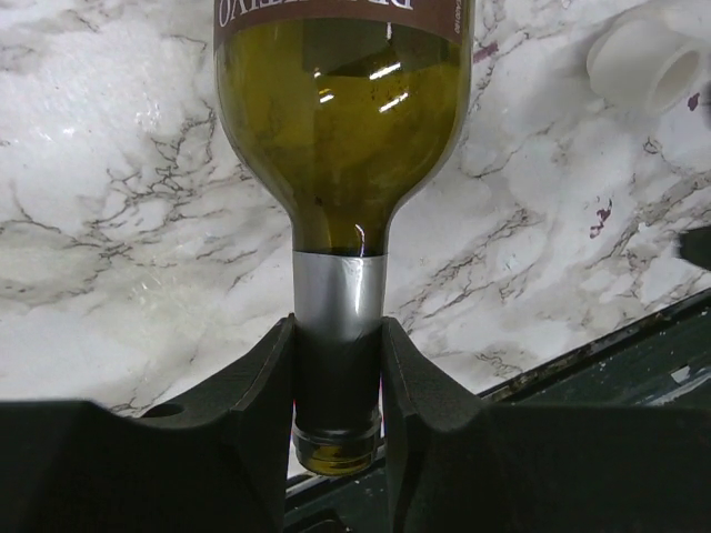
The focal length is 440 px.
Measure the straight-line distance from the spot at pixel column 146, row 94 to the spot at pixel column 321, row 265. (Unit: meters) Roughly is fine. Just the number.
0.13
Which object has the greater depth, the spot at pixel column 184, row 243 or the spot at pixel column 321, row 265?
spot at pixel column 184, row 243
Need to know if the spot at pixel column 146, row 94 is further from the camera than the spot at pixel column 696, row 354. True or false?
False
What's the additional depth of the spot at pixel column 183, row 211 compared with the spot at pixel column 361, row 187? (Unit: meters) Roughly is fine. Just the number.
0.10
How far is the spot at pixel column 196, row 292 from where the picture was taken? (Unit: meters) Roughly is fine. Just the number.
0.22
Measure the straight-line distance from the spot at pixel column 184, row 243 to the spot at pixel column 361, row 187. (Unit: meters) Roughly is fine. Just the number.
0.14
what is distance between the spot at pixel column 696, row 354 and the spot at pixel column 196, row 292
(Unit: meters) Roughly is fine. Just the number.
0.37
